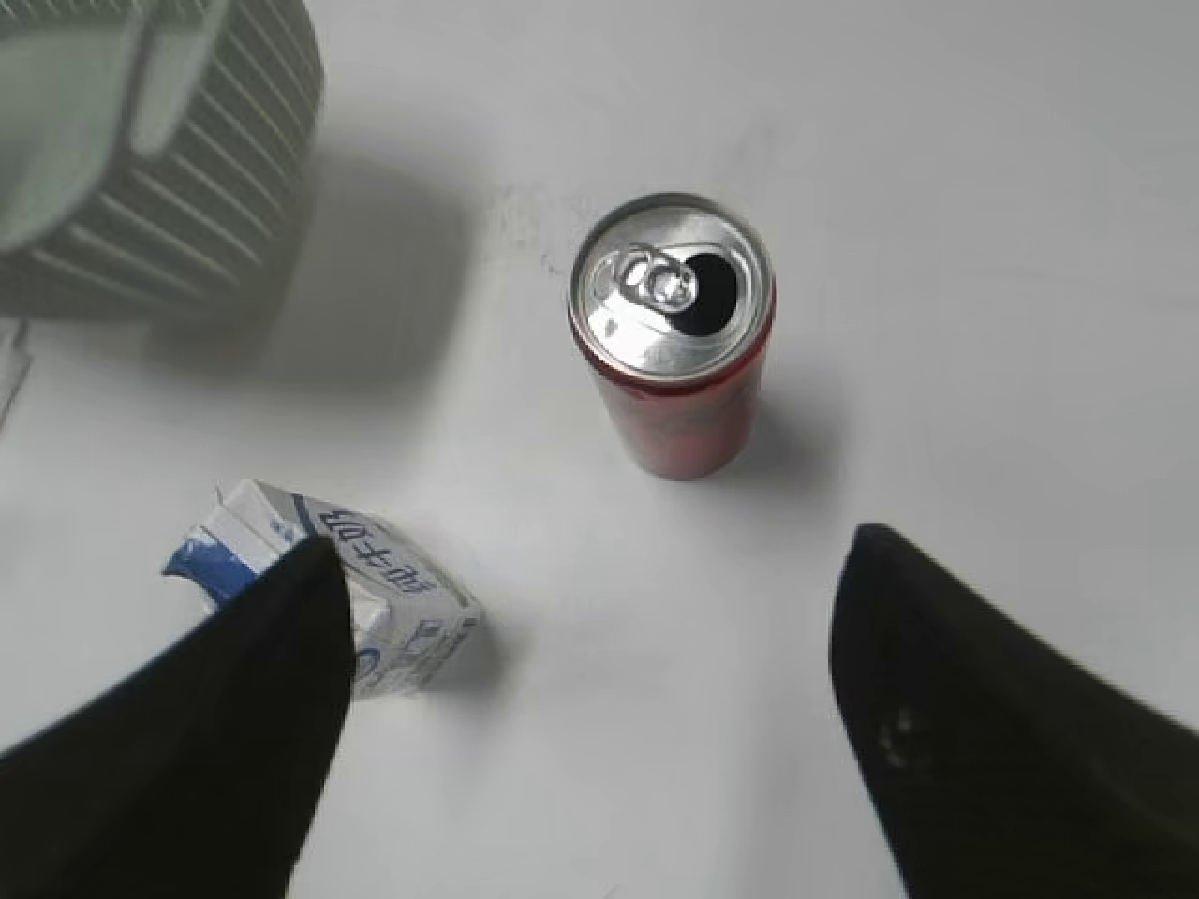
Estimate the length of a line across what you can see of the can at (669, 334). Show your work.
Physical size: about 5.2 cm
Endpoints: (568, 312), (763, 355)
Apparent size = sqrt((763 - 568)^2 + (355 - 312)^2) = 200 px
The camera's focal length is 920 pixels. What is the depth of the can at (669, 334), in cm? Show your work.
Distance = focal length * physical size / apparent size = 920 * 5.2 / 200 = 23.9 cm
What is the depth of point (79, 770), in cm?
7.0
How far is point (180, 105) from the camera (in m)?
0.284
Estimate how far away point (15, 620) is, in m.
0.382
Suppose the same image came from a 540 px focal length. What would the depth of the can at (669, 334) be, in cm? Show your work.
Distance = focal length * physical size / apparent size = 540 * 5.2 / 200 = 14.0 cm
